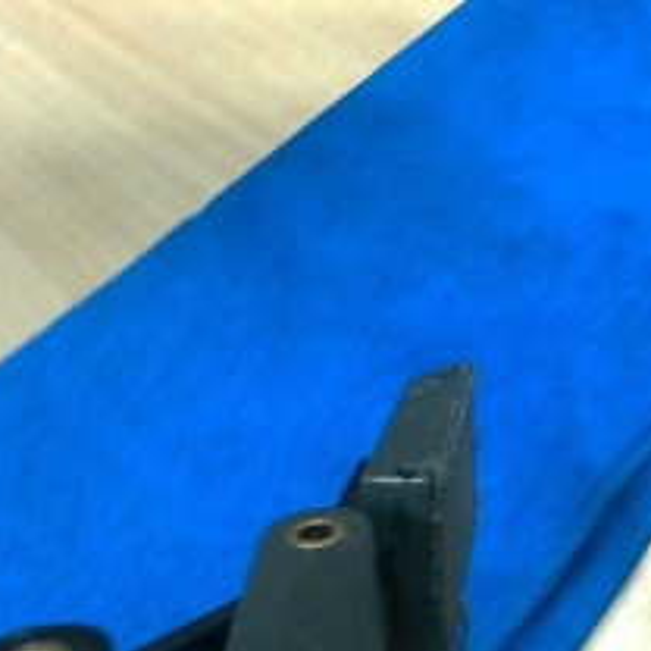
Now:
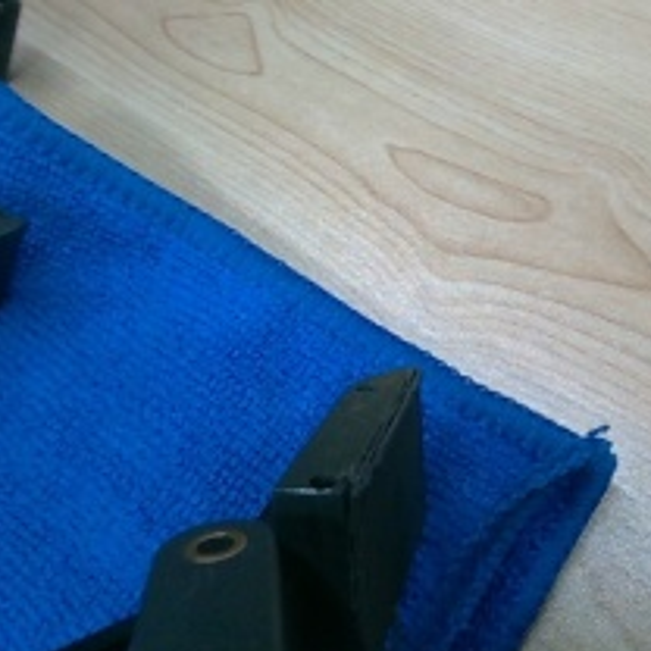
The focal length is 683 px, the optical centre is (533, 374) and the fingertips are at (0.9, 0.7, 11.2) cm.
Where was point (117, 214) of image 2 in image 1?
[582, 11]
